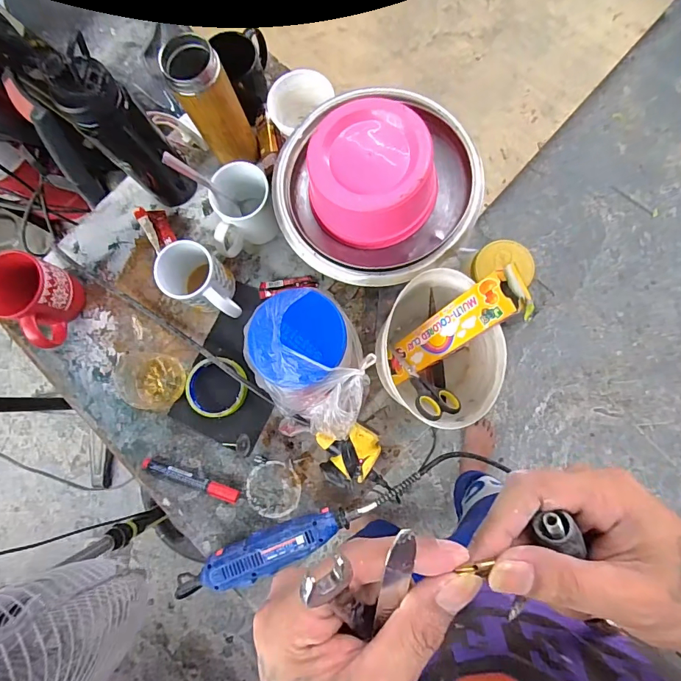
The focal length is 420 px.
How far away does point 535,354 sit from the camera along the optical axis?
4.357 feet

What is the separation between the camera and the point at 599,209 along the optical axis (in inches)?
54.66

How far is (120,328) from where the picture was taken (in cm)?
65.4

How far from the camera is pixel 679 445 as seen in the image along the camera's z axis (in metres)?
1.260

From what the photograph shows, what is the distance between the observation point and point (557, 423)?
1287 mm

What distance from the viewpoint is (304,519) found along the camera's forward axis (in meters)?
0.562

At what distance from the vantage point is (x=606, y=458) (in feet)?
4.170

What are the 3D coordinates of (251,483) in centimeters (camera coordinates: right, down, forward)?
(-12.9, 20.6, 60.9)

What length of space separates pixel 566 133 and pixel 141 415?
60.05 inches

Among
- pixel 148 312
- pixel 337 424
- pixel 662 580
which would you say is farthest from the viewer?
pixel 148 312

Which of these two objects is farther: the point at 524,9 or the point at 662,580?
the point at 524,9

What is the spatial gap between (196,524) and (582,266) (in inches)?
52.72

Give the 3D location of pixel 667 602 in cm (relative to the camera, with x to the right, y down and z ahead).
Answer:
(13.8, 11.1, 17.9)

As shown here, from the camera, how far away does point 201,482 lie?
0.607m

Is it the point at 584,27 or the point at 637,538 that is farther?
the point at 584,27

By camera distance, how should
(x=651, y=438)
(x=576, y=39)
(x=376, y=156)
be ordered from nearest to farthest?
(x=376, y=156) → (x=651, y=438) → (x=576, y=39)

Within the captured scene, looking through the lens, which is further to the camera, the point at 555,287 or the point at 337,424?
the point at 555,287

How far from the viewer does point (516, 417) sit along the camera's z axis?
129.4cm

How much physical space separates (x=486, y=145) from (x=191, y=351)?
120.8 centimetres

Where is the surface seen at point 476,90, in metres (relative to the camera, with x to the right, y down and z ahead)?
(0.465, -0.857, 1.450)

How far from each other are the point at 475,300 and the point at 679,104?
157.4cm

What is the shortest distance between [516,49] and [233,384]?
1503 mm

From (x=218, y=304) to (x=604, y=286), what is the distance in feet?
4.174
